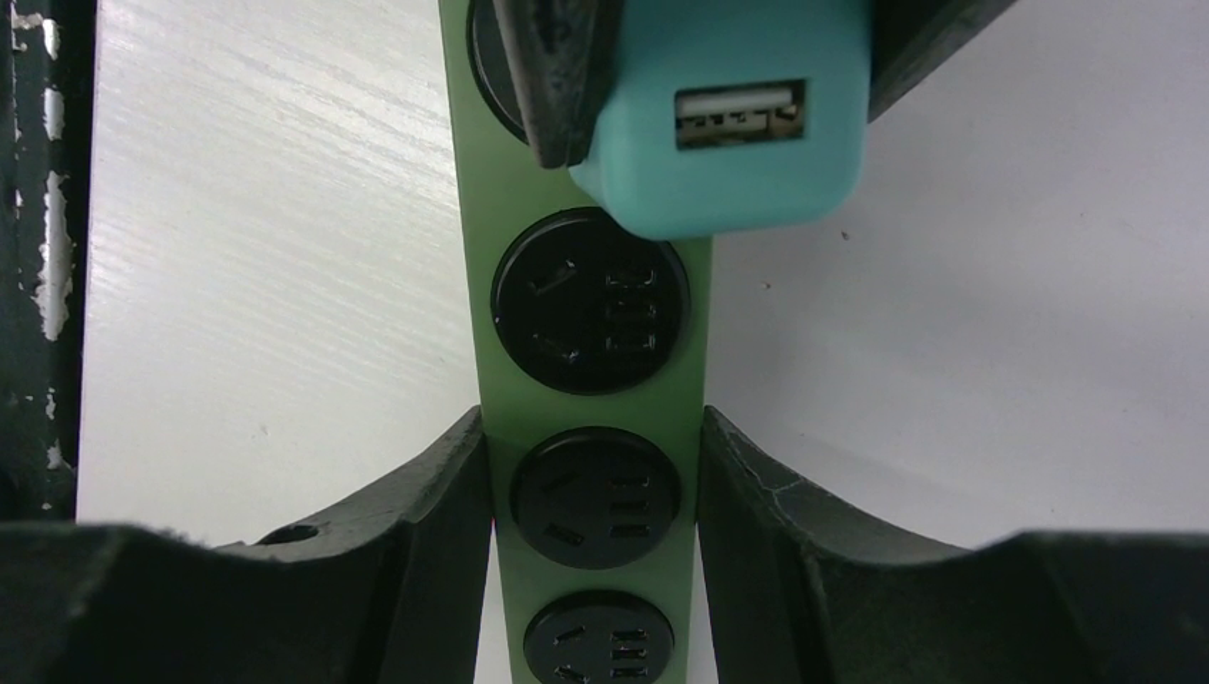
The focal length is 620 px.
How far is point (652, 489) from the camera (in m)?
0.12
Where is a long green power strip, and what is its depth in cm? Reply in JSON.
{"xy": [513, 193], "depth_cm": 9.9}
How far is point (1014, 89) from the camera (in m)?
0.13
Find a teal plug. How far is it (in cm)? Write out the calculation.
Pixel: (727, 141)
Opposite edges: (598, 119), (864, 119)
Size in the image = 864 - 598 = 266 px
True size ~ 2.4 cm
Depth = focal length * true size / size in the image = 620 * 2.4 / 266 = 5.6 cm
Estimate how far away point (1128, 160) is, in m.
0.13
